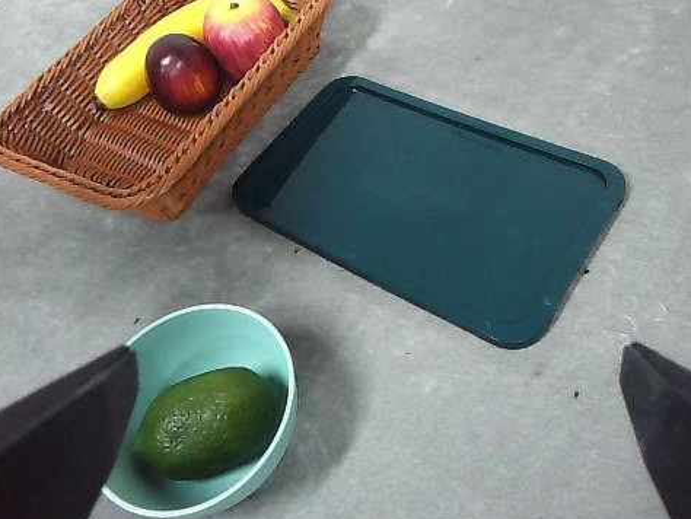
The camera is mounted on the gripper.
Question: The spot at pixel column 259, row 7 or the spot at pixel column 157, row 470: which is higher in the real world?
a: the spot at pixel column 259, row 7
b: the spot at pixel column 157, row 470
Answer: a

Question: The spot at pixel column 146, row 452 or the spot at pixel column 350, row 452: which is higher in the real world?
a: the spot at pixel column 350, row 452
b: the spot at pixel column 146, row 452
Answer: b

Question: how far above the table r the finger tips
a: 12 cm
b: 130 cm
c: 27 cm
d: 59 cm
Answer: c

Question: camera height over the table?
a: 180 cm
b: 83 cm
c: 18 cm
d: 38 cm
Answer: d

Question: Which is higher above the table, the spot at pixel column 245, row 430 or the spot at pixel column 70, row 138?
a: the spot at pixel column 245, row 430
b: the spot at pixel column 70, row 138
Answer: a

